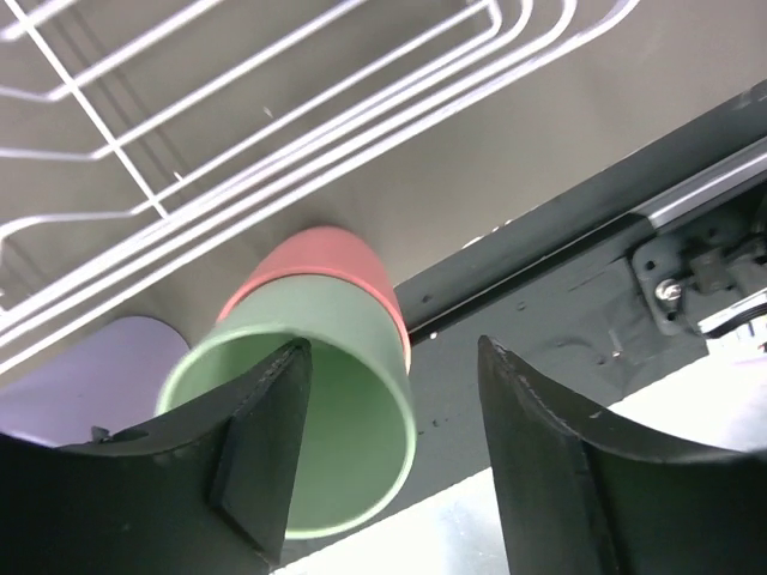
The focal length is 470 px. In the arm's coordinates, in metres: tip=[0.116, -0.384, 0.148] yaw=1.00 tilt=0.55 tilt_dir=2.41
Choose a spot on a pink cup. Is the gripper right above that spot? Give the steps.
Pink cup: pixel (326, 250)
Spot straight below the gripper: (392, 348)
Offset right in the picture ≈ -0.023 m
Offset up in the picture ≈ 0.015 m
Picture right, in the arm's axes = (cos(yaw), sin(yaw)) = (cos(1.00), sin(1.00)) = (0.540, 0.841)
Picture up, in the arm's axes = (-sin(yaw), cos(yaw)) = (-0.841, 0.540)
Move = offset right × picture right + offset up × picture up = -0.023 × (0.540, 0.841) + 0.015 × (-0.841, 0.540) = (-0.025, -0.011) m
Goal = tip + move = (0.116, -0.384) + (-0.025, -0.011) = (0.091, -0.395) m
Length of the move = √((-0.025)² + (-0.011)²) = 0.027 m
Lined up (within 0.02 m)? 0.027 ≥ 0.02, so no
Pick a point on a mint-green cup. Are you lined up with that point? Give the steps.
Mint-green cup: pixel (357, 448)
Spot straight below the gripper: (392, 348)
Offset right in the picture ≈ -0.013 m
Offset up in the picture ≈ -0.043 m
Picture right, in the arm's axes = (cos(yaw), sin(yaw)) = (cos(1.00), sin(1.00)) = (0.540, 0.841)
Picture up, in the arm's axes = (-sin(yaw), cos(yaw)) = (-0.841, 0.540)
Move = offset right × picture right + offset up × picture up = -0.013 × (0.540, 0.841) + (-0.043) × (-0.841, 0.540) = (0.029, -0.034) m
Goal = tip + move = (0.116, -0.384) + (0.029, -0.034) = (0.145, -0.418) m
Length of the move = √(0.029² + (-0.034)²) = 0.045 m
Lined up (within 0.02 m)? 0.045 ≥ 0.02, so no
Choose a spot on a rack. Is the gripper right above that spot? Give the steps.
Rack: pixel (464, 56)
Spot straight below the gripper: (392, 348)
Offset right in the picture ≈ 0.049 m
Offset up in the picture ≈ 0.101 m
Picture right, in the arm's axes = (cos(yaw), sin(yaw)) = (cos(1.00), sin(1.00)) = (0.540, 0.841)
Picture up, in the arm's axes = (-sin(yaw), cos(yaw)) = (-0.841, 0.540)
Move = offset right × picture right + offset up × picture up = 0.049 × (0.540, 0.841) + 0.101 × (-0.841, 0.540) = (-0.058, 0.096) m
Goal = tip + move = (0.116, -0.384) + (-0.058, 0.096) = (0.058, -0.288) m
Length of the move = √((-0.058)² + 0.096²) = 0.112 m
Lined up (within 0.02 m)? 0.112 ≥ 0.02, so no
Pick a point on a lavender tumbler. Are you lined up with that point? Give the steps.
Lavender tumbler: pixel (104, 382)
Spot straight below the gripper: (392, 348)
Offset right in the picture ≈ -0.126 m
Offset up in the picture ≈ -0.042 m
Picture right, in the arm's axes = (cos(yaw), sin(yaw)) = (cos(1.00), sin(1.00)) = (0.540, 0.841)
Picture up, in the arm's axes = (-sin(yaw), cos(yaw)) = (-0.841, 0.540)
Move = offset right × picture right + offset up × picture up = -0.126 × (0.540, 0.841) + (-0.042) × (-0.841, 0.540) = (-0.033, -0.129) m
Goal = tip + move = (0.116, -0.384) + (-0.033, -0.129) = (0.083, -0.513) m
Length of the move = √((-0.033)² + (-0.129)²) = 0.133 m
Lined up (within 0.02 m)? 0.133 ≥ 0.02, so no
